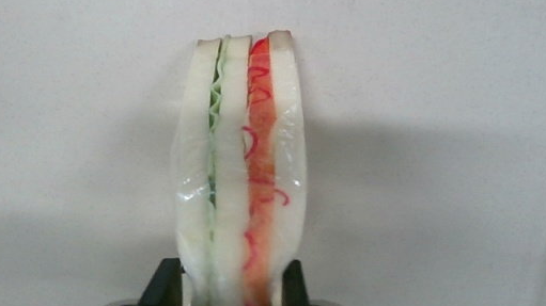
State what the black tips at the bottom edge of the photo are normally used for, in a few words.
Gripping and holding objects
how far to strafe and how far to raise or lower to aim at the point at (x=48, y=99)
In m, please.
0.095 m left / 0.068 m up
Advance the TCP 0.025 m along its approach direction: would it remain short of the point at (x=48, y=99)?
Yes
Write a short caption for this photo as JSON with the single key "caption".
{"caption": "A layered sandwich with green and red fillings above a plain pale surface"}
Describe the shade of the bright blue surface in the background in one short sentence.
The background surface isn't bright blue; it is a pale greyish white.
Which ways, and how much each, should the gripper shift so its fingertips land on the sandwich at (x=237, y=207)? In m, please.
0.003 m right / 0.034 m up / 0.013 m back
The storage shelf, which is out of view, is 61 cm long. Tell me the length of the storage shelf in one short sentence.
The storage shelf is 61 cm long.
